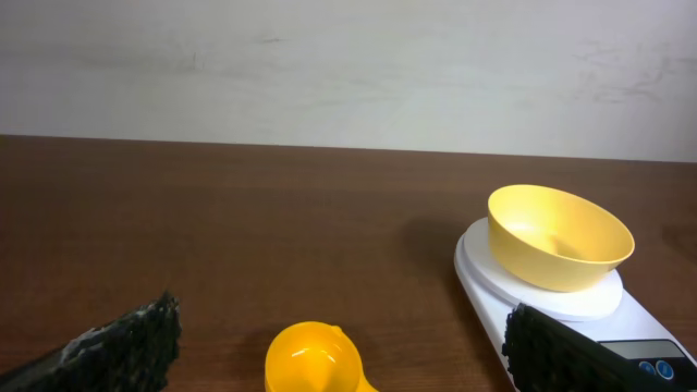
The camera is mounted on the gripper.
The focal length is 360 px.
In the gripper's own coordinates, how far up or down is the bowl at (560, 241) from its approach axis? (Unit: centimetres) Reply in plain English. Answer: For the arm to point straight at the bowl at (560, 241), its up/down shift in the gripper frame is 12.5cm down.
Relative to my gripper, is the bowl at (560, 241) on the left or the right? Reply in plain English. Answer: Compared with the jaws, the bowl at (560, 241) is off to the right.
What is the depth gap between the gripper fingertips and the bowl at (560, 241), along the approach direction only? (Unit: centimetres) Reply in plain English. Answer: To be level with the bowl at (560, 241), the gripper must still advance 22.9cm.
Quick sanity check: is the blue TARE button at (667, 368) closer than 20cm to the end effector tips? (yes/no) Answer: No.
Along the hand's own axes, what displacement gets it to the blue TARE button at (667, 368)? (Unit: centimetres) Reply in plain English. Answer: The fingertips will meet the blue TARE button at (667, 368) after a gripper-frame move of 24.1cm right, 16.1cm down and 11.1cm forward.
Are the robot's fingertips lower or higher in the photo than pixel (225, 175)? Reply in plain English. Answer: The robot's fingertips are lower in the photo.
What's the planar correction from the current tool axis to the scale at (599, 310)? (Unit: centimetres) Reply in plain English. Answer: The sideways and vertical offset from the gripper's axis to the scale at (599, 310) is 20.8cm right and 14.0cm down.
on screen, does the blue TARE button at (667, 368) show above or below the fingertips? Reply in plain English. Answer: In the picture, the blue TARE button at (667, 368) is below the fingertips.
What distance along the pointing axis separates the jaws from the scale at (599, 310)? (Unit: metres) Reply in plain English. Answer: Depth-wise, along the approach, the scale at (599, 310) lies in front of the fingers by 0.149m.
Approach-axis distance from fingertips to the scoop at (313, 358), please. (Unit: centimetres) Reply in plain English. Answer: Looking down the gripper's axis, the fingertips are behind the scoop at (313, 358) by 10.4cm.
